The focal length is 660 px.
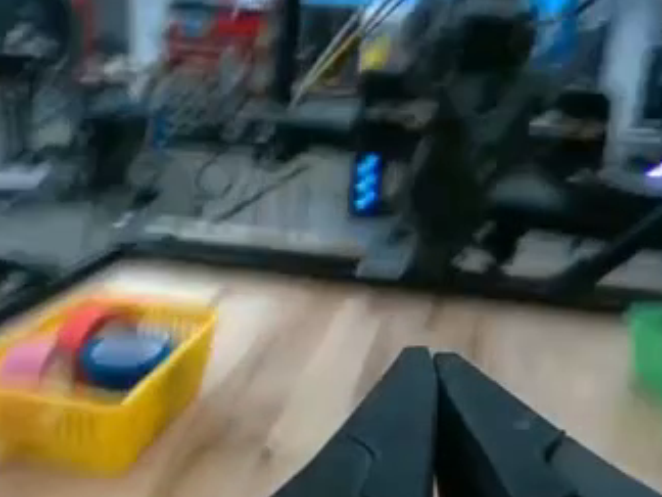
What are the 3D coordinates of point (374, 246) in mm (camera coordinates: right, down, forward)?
(56, -2, 824)

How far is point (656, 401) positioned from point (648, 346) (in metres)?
0.05

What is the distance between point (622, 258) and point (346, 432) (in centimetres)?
73.2

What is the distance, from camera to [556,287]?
29.28 inches

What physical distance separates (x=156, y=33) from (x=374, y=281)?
292.5cm

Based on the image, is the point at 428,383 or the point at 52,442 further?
the point at 52,442

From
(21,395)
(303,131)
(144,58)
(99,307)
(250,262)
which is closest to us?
(21,395)

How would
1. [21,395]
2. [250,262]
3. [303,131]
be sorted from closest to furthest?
1. [21,395]
2. [250,262]
3. [303,131]

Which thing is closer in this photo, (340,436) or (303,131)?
(340,436)

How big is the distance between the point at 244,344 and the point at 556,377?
0.28 metres

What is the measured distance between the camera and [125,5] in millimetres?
3341

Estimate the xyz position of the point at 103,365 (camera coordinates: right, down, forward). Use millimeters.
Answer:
(-153, 79, 453)

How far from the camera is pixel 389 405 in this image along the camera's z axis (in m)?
0.08

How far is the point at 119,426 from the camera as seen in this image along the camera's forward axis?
0.41m

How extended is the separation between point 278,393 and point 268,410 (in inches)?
0.93

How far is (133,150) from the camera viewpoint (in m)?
3.47

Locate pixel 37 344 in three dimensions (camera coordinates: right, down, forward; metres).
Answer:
(-0.210, 0.070, 0.487)

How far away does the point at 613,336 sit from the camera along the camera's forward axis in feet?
2.18

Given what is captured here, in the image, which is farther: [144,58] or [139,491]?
[144,58]

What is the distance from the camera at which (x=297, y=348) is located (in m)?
0.61

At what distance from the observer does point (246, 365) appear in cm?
57.9

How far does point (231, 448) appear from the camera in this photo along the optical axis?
0.46 m

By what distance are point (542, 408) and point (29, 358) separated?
15.16 inches
